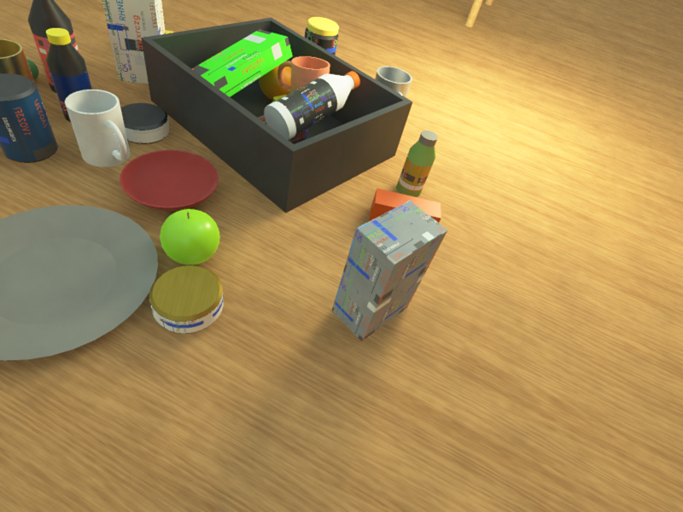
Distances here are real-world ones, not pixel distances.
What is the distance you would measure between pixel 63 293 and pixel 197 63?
1.796ft

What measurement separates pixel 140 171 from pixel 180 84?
7.10 inches

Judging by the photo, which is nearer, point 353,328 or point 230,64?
point 353,328

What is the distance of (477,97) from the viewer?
1128 mm

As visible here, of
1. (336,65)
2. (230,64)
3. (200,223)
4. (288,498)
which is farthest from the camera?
(336,65)

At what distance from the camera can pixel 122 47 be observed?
0.807 meters

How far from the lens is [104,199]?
0.630m

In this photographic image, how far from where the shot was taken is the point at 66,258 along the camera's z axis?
0.543 m

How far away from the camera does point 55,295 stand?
0.505m

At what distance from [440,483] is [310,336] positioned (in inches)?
8.73

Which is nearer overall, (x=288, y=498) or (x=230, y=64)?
(x=288, y=498)

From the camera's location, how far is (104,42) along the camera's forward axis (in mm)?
949

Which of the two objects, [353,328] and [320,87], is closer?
[353,328]

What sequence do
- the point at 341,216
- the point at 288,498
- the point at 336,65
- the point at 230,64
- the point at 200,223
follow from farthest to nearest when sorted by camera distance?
the point at 336,65, the point at 230,64, the point at 341,216, the point at 200,223, the point at 288,498

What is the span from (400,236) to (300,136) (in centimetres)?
40.7

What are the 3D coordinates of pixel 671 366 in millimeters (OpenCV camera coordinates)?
(490, 164, 619)

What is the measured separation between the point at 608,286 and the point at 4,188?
96.5cm

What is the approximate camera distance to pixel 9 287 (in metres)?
0.502

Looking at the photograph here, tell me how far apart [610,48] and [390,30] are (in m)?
0.994

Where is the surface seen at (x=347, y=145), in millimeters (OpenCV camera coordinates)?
(9, -184, 695)

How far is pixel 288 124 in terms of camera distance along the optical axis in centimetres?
67.8

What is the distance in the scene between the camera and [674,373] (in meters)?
0.611

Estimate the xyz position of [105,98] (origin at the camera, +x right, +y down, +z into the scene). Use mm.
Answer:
(-374, -250, 661)
